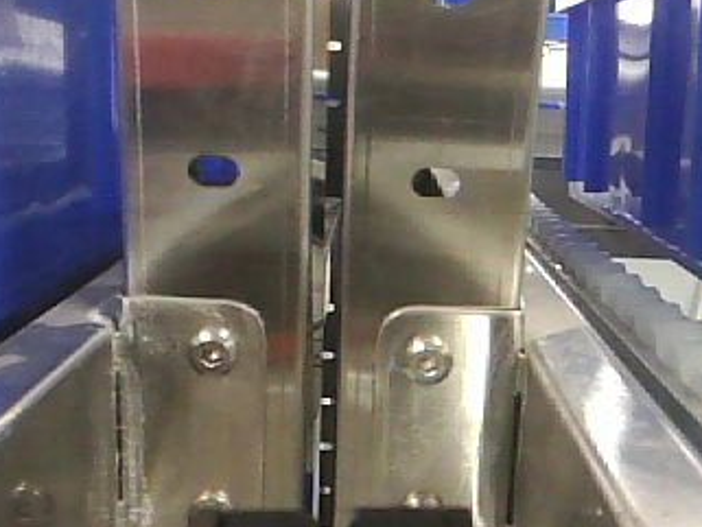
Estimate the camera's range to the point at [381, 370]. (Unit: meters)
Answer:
0.275
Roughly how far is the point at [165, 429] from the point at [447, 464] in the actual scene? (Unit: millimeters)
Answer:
73
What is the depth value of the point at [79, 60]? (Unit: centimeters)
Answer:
44.7
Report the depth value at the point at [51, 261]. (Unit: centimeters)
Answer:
39.6
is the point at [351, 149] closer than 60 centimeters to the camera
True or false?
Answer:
true
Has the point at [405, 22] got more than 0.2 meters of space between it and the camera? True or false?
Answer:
true
